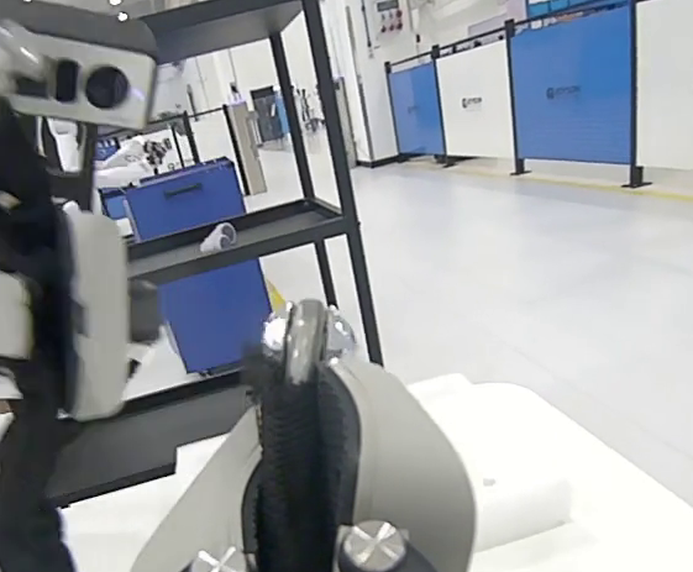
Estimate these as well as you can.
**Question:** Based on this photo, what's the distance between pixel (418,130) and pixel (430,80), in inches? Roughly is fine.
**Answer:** 16 in

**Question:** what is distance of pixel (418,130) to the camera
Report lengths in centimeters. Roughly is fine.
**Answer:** 547 cm

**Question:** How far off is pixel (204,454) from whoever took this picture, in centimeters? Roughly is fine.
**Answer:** 55 cm

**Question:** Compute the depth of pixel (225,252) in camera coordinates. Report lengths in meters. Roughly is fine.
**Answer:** 0.95 m

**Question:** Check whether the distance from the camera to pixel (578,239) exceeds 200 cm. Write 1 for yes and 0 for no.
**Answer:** 1

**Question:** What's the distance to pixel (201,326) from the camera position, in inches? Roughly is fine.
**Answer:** 84 in

